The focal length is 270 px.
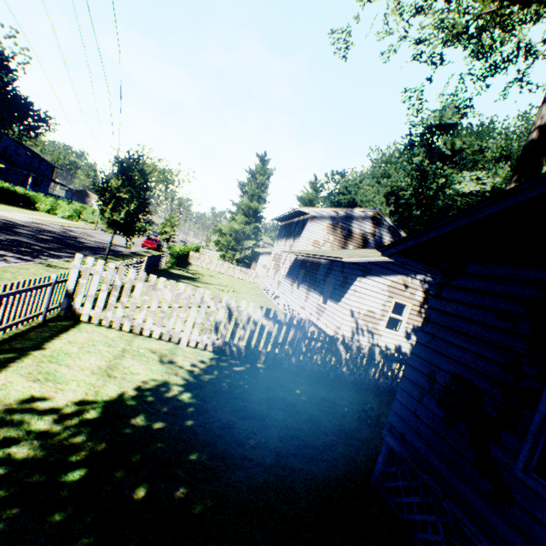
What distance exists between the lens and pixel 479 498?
350cm

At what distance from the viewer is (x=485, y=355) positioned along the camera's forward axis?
13.0ft

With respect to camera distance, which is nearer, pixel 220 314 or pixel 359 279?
pixel 220 314

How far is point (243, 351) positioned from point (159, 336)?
2.76 meters

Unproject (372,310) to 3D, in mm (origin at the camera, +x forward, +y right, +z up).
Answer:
(12625, 4596, -1756)

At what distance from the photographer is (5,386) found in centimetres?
467

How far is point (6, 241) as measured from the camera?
15.0 metres

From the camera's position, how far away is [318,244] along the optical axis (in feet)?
73.0

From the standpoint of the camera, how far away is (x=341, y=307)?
12852mm

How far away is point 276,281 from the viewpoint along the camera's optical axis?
25.7 metres

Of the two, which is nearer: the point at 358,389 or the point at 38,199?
the point at 358,389

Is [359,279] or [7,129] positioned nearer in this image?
[359,279]

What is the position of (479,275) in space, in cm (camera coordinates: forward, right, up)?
(442, 333, -3)

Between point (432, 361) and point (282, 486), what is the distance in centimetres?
328

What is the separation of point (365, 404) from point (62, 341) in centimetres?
880

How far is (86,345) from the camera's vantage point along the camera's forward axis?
6.85 metres

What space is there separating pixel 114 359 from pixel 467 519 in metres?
7.16

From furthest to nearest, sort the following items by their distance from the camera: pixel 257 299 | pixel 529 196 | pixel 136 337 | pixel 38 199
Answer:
1. pixel 38 199
2. pixel 257 299
3. pixel 136 337
4. pixel 529 196

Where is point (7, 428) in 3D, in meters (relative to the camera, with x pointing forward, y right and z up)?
(3.91, -3.80, -2.23)

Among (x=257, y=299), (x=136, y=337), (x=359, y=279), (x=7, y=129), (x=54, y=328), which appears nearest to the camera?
(x=54, y=328)

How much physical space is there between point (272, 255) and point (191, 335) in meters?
22.7

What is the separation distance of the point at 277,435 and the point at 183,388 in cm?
238

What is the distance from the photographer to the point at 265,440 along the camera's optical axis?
18.0 feet
